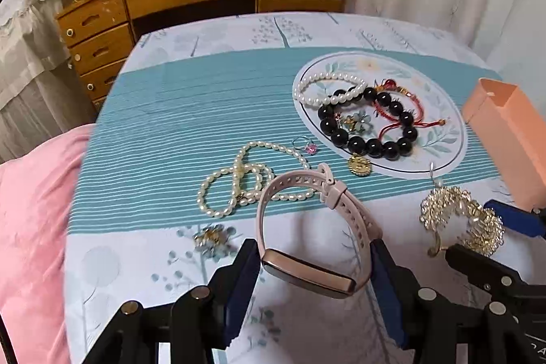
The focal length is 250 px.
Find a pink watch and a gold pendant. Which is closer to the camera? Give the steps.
Pink watch: pixel (307, 272), depth ≈ 9.7 cm
Gold pendant: pixel (359, 165), depth ≈ 19.6 cm
Depths: 9.7 < 19.6
Closer to the camera: pink watch
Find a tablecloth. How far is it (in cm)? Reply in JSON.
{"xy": [169, 109], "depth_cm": 21.5}
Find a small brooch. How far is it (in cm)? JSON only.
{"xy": [212, 236], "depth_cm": 14.5}
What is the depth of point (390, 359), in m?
0.125
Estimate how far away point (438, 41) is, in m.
0.388
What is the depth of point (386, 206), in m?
0.183
